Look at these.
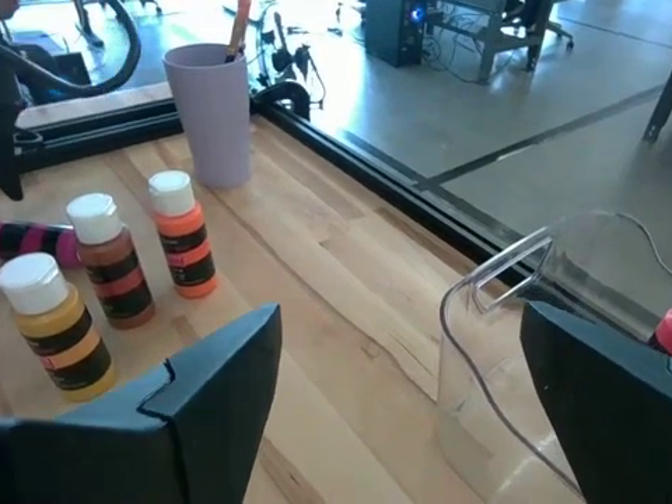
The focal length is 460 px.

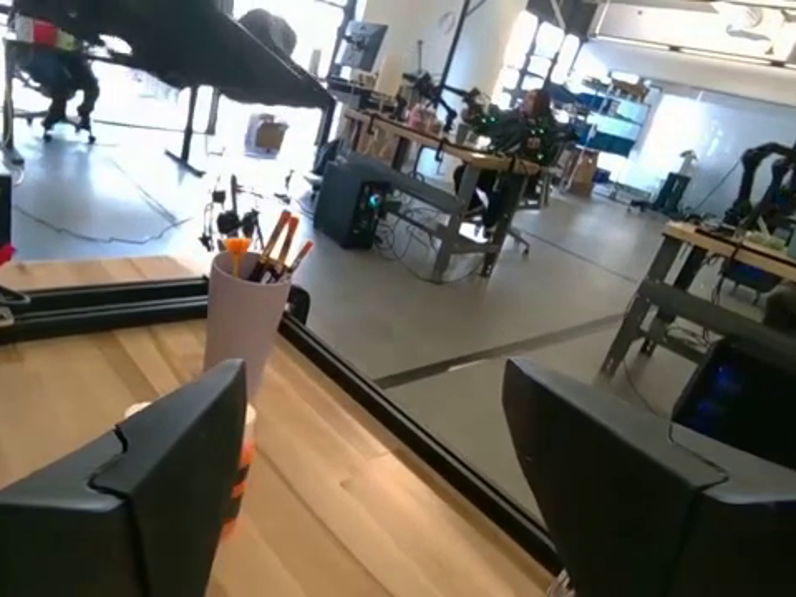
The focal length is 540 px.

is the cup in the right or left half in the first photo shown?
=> left
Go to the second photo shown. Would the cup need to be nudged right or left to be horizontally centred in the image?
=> right
